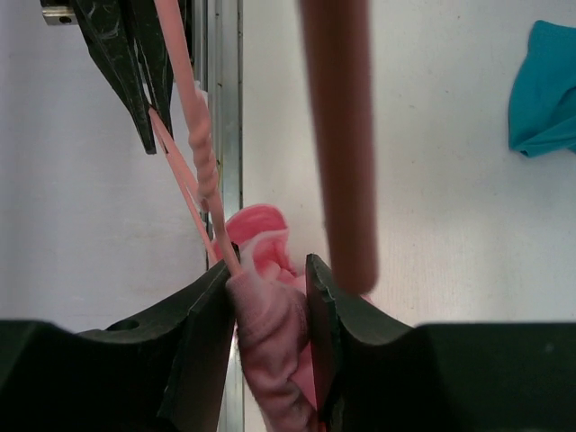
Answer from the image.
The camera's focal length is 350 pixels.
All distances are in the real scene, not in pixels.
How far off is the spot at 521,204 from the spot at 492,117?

~4 in

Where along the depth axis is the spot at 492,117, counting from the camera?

~16 in

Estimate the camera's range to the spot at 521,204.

~16 in

